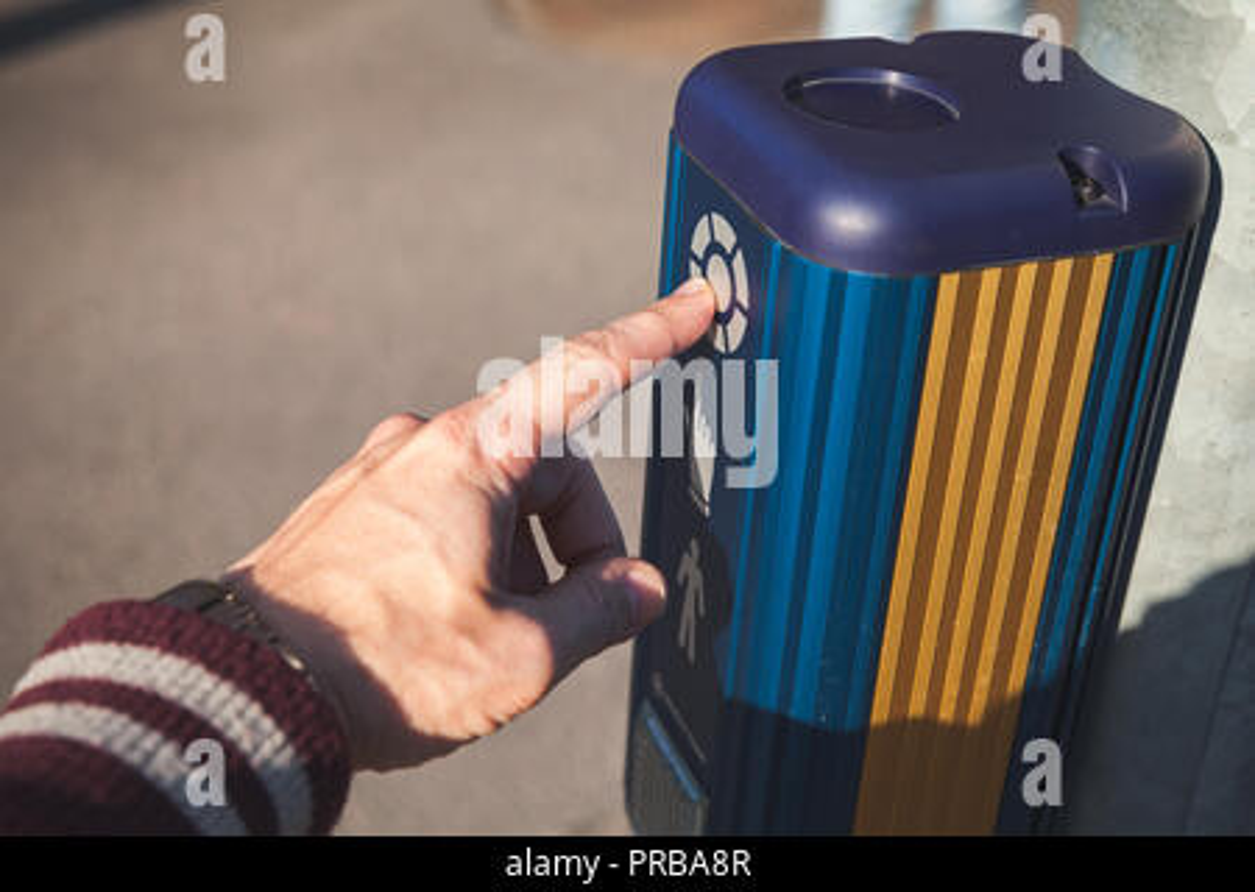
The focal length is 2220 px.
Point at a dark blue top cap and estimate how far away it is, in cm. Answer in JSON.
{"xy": [938, 154], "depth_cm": 61.8}
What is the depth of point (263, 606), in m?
0.626
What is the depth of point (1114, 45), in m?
0.670
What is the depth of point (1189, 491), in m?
0.686
